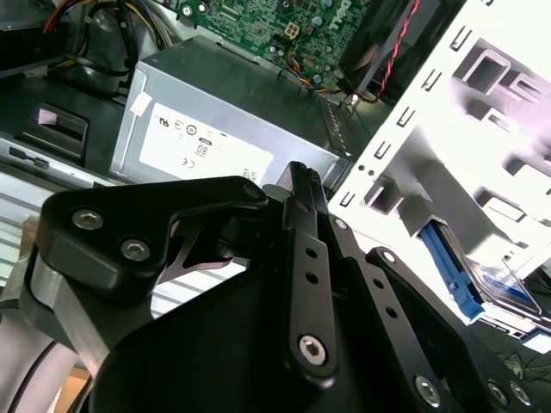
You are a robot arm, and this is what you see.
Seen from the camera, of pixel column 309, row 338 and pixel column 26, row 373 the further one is pixel column 26, row 373.
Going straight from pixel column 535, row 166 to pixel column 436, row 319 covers 378 mm.
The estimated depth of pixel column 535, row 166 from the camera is 373 mm.
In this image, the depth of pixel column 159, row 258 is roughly 73 mm.
